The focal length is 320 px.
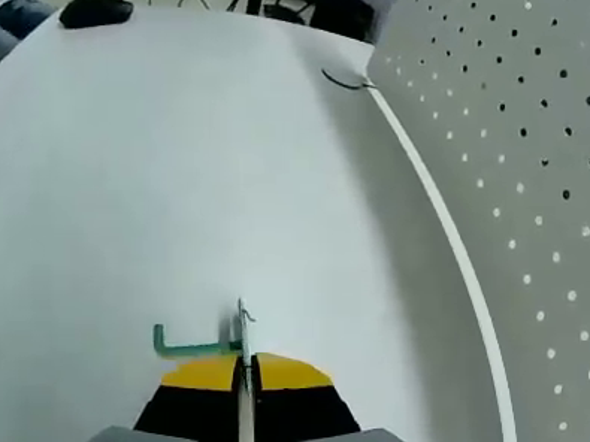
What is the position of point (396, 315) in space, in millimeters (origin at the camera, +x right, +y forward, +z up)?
(61, 173, -55)

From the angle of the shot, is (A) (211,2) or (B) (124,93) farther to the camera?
(A) (211,2)

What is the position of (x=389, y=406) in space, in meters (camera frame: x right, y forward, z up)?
(0.052, 0.139, -0.095)

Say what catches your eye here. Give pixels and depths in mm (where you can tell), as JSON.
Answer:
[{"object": "single pegboard", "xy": [571, 138]}, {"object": "white desk", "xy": [138, 167], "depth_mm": 174}]

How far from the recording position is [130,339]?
0.119m

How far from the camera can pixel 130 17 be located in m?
0.308

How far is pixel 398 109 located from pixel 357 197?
13.3 centimetres

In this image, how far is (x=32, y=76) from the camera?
19.2 cm

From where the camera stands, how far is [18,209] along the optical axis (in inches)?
5.04

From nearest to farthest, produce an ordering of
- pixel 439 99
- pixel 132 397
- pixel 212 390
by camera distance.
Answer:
pixel 212 390 → pixel 132 397 → pixel 439 99

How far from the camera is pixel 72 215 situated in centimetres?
14.0

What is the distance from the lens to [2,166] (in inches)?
5.39

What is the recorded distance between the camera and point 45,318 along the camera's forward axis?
10.6 centimetres

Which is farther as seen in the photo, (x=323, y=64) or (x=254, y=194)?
(x=323, y=64)

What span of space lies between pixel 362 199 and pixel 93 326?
0.184 metres

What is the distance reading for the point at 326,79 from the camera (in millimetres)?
323

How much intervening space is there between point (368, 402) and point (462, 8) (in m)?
0.287

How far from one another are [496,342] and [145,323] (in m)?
0.221
